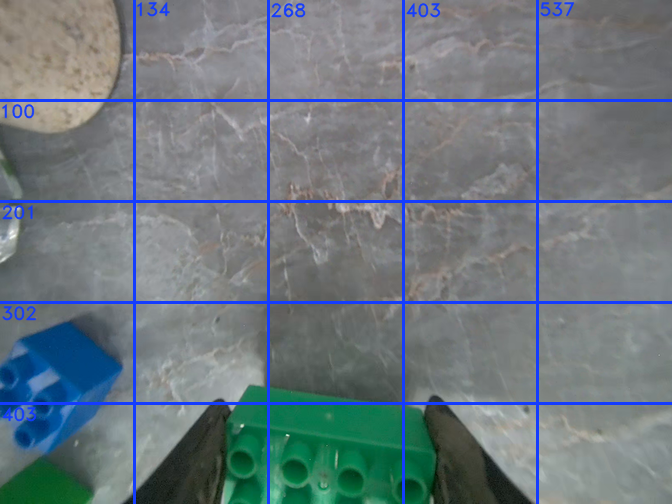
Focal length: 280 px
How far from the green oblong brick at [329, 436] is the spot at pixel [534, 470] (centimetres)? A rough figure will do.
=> 9 centimeters
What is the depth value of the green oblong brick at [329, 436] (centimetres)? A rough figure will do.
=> 8 centimeters
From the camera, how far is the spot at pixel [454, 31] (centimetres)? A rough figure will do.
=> 9 centimeters
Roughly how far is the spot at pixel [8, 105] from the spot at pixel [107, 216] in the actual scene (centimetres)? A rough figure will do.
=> 4 centimeters
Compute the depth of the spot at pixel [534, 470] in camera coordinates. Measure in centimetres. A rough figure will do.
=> 11 centimeters
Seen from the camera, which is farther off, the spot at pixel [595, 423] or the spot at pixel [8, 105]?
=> the spot at pixel [595, 423]
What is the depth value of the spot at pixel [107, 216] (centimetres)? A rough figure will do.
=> 11 centimeters
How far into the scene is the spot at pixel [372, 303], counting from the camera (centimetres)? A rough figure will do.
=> 11 centimeters
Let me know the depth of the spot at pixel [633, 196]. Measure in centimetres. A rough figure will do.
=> 9 centimeters
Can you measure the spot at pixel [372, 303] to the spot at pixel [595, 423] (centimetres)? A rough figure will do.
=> 9 centimeters
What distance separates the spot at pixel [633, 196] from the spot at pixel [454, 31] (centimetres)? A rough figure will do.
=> 8 centimeters
